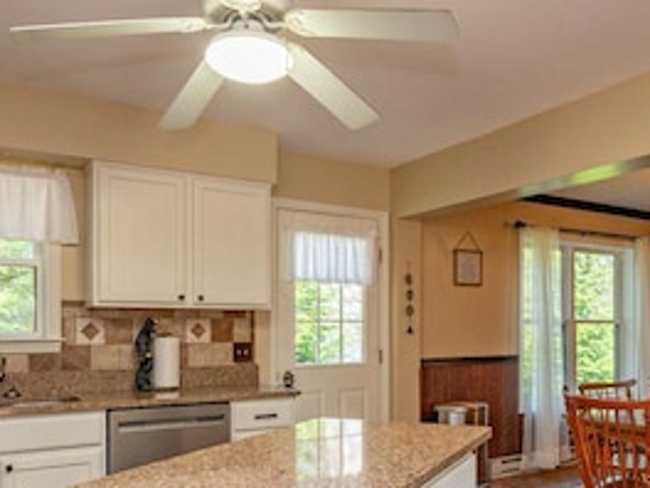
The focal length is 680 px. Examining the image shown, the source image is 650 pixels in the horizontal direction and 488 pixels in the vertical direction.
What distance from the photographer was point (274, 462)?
1799 mm

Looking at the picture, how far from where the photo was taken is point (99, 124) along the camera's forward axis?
375cm

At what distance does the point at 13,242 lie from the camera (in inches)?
146

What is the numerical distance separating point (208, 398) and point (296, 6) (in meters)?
1.90

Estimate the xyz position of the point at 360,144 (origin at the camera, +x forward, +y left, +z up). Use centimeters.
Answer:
(441, -24, 60)

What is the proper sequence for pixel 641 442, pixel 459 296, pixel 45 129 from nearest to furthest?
pixel 641 442 < pixel 45 129 < pixel 459 296

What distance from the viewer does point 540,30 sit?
2773mm

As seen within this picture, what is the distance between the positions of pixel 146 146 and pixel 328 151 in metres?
1.23

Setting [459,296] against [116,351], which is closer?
[116,351]

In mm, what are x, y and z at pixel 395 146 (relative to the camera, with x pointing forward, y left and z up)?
(4440, -463, 594)

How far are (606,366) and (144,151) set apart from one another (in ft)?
15.0

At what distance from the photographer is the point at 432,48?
2.99 meters

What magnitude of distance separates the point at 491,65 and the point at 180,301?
2025 millimetres

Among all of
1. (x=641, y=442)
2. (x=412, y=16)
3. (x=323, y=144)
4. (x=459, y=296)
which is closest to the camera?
(x=412, y=16)

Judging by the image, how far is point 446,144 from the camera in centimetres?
438

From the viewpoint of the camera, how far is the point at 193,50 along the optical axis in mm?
3123

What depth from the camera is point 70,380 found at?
3.71 metres

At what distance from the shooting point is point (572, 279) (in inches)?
236

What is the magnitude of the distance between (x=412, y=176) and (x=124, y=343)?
2.21 metres

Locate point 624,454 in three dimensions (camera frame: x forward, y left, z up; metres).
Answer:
(3.01, -1.42, -0.99)

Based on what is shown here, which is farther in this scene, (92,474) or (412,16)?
(92,474)

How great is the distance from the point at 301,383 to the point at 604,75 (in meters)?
2.56

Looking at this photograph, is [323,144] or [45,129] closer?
[45,129]
